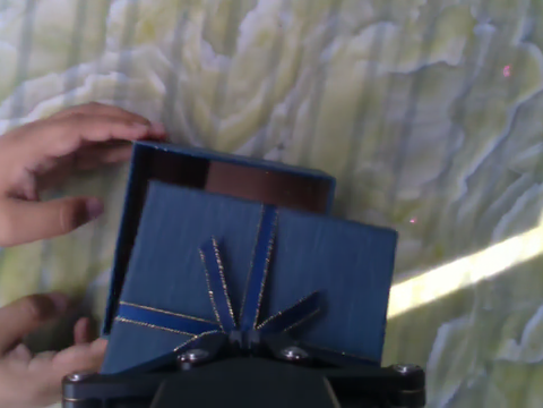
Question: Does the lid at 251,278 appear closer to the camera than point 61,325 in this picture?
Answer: Yes

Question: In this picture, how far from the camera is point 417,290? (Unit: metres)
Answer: Approximately 0.452 m

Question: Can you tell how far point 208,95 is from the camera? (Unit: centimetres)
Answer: Approximately 41.4 cm

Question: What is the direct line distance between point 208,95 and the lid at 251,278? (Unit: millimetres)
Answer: Approximately 253 mm

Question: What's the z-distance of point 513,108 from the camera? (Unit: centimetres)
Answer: Approximately 43.3 cm

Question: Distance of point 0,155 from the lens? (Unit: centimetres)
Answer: Approximately 33.4 cm

